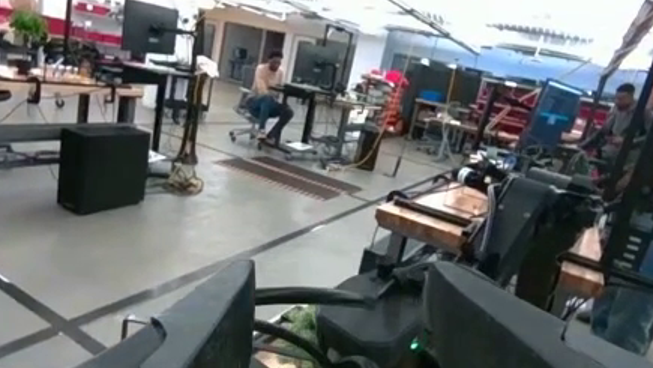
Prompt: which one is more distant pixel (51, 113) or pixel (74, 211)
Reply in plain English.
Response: Pixel (51, 113) is the more distant one.

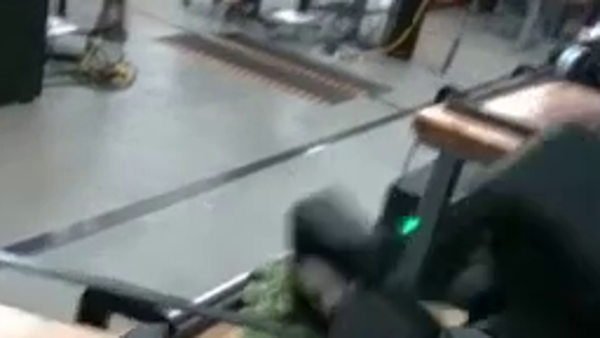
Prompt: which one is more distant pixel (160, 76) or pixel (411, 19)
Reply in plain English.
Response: Pixel (411, 19) is the more distant one.

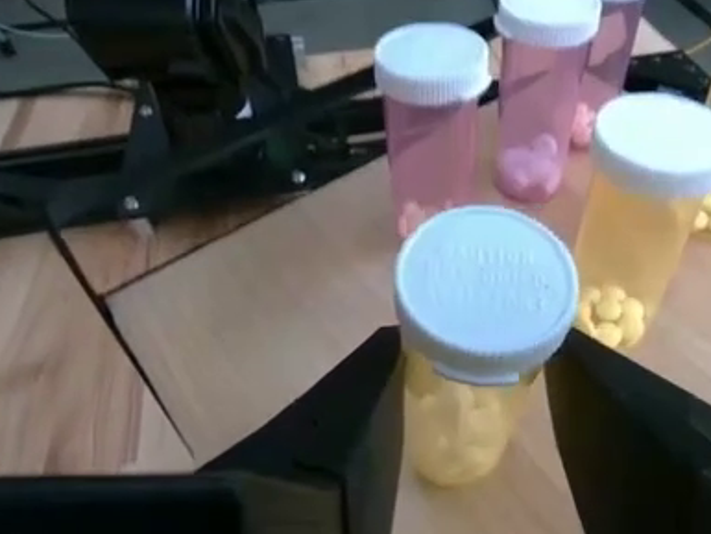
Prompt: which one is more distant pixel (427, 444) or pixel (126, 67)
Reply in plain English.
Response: Pixel (126, 67) is the more distant one.

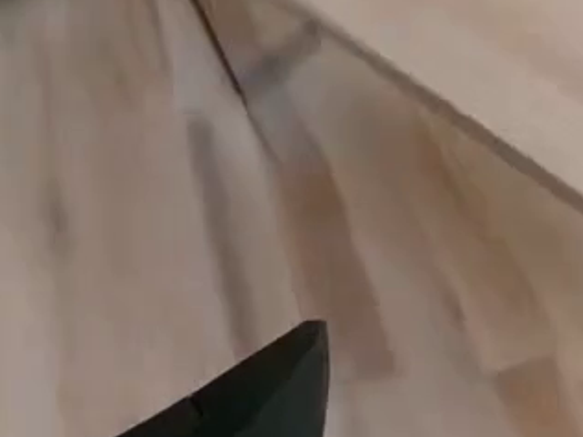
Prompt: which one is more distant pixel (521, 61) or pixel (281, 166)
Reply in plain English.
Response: Pixel (281, 166) is the more distant one.

